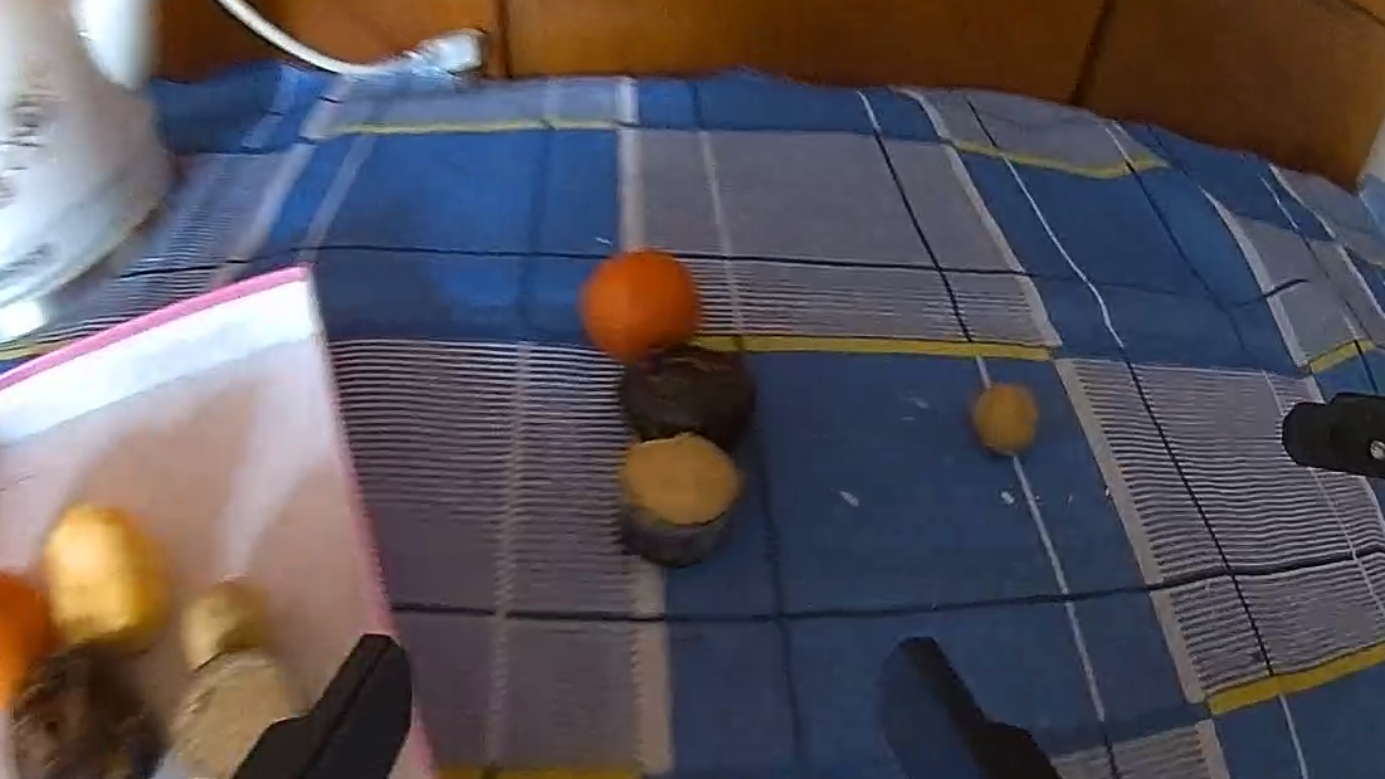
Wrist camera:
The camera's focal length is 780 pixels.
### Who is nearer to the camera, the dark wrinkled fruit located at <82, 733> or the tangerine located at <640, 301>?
The dark wrinkled fruit.

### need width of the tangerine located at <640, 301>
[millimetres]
40 mm.

